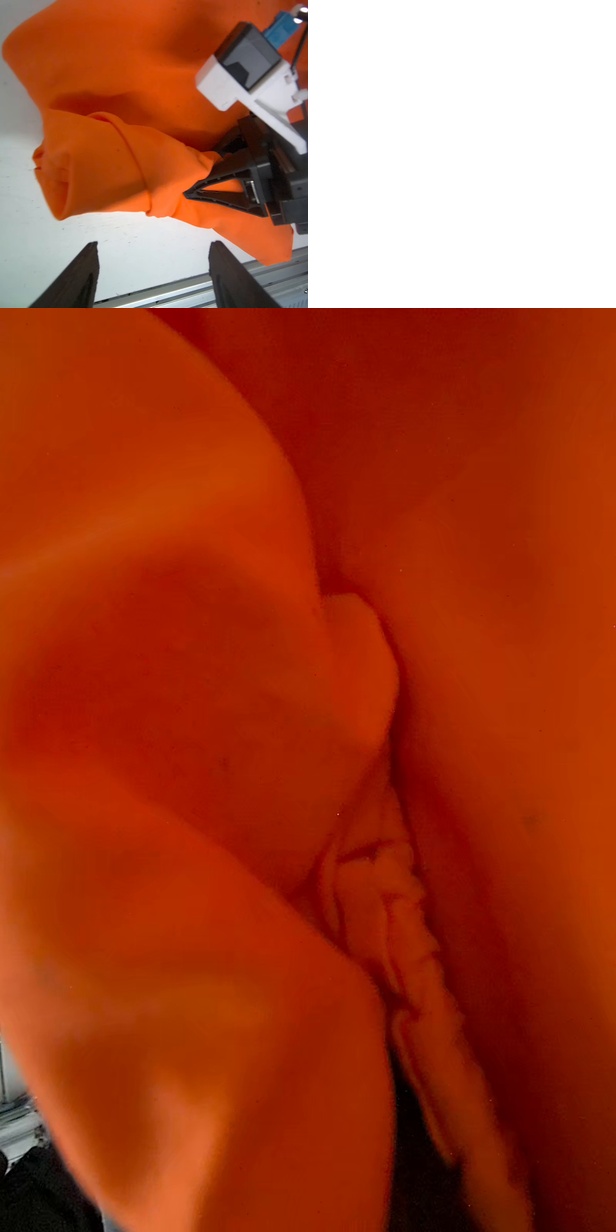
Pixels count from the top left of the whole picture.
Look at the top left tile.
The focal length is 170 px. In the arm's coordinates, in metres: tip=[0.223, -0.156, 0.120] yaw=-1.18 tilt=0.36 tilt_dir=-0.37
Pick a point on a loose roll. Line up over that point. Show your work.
Loose roll: at (99, 173)
Going straight down, the gripper lands at: (145, 214)
Gap right in the image ≈ -0.029 m
Gap up in the image ≈ 0.036 m
Image right, in the arm's axes = (cos(yaw), sin(yaw)) = (cos(-1.18), sin(-1.18)) = (0.381, -0.925)
Image up, in the arm's axes = (-sin(yaw), cos(yaw)) = (0.925, 0.381)
Move = gap right · image right + gap up · image up = -0.029 · (0.381, -0.925) + 0.036 · (0.925, 0.381) = (0.022, 0.041) m
New position = tip + move = (0.223, -0.156) + (0.022, 0.041) = (0.245, -0.115) m
Distance to move = √(0.022² + 0.041²) = 0.047 m
Lined up already (within 0.02 m)? 0.047 ≥ 0.02, so no
